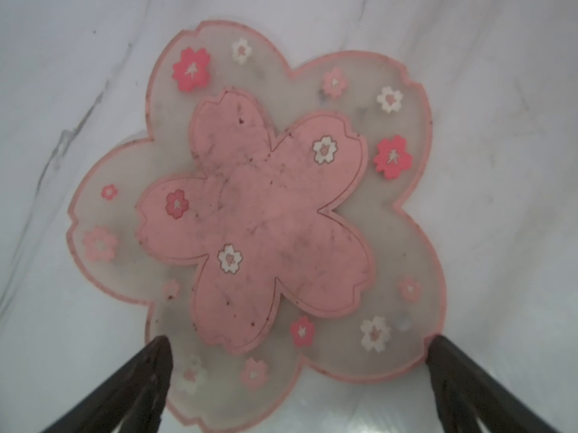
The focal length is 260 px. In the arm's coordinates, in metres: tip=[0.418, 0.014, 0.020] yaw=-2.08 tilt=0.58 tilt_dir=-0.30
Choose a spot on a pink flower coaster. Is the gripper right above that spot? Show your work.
Pink flower coaster: at (256, 225)
Spot straight below the gripper: (296, 341)
Offset right in the image: about -0.016 m
Offset up in the image: about 0.043 m
Image right, in the arm's axes = (cos(yaw), sin(yaw)) = (cos(-2.08), sin(-2.08)) = (-0.487, -0.873)
Image up, in the arm's axes = (-sin(yaw), cos(yaw)) = (0.873, -0.487)
Move = offset right * image right + offset up * image up = -0.016 * (-0.487, -0.873) + 0.043 * (0.873, -0.487) = (0.045, -0.007) m
Target = tip + move = (0.418, 0.014) + (0.045, -0.007) = (0.463, 0.007) m
Length of the move = sqrt(0.045^2 + (-0.007)^2) = 0.046 m
Lined up (within 0.02 m)? 0.046 >= 0.02, so no
